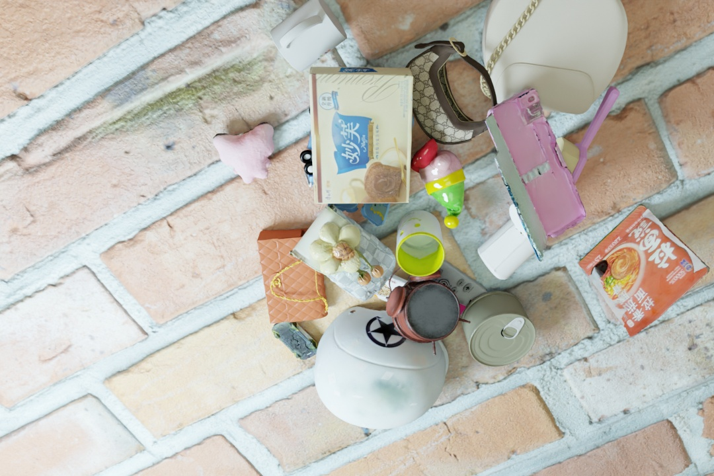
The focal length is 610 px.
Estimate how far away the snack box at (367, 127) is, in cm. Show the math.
Edges: (361, 67), (361, 204)
True size: about 21.2 cm
Apparent size = 204 - 67 = 137 px
Depth = focal length * true size / apparent size = 610 * 21.2 / 137 = 94.4 cm
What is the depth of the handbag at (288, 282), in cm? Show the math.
Edges: (286, 229), (300, 321)
True size: about 17.1 cm
Apparent size = sqrt((300 - 286)^2 + (321 - 229)^2) = 93 px
Depth = focal length * true size / apparent size = 610 * 17.1 / 93 = 112.2 cm
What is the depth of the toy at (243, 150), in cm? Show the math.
Edges: (212, 143), (273, 143)
True size: about 10.2 cm
Apparent size = 273 - 212 = 61 px
Depth = focal length * true size / apparent size = 610 * 10.2 / 61 = 102.0 cm
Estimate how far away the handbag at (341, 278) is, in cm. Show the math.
Edges: (308, 227), (387, 282)
True size: about 16.5 cm
Apparent size = sqrt((387 - 308)^2 + (282 - 227)^2) = 96 px
Depth = focal length * true size / apparent size = 610 * 16.5 / 96 = 104.8 cm
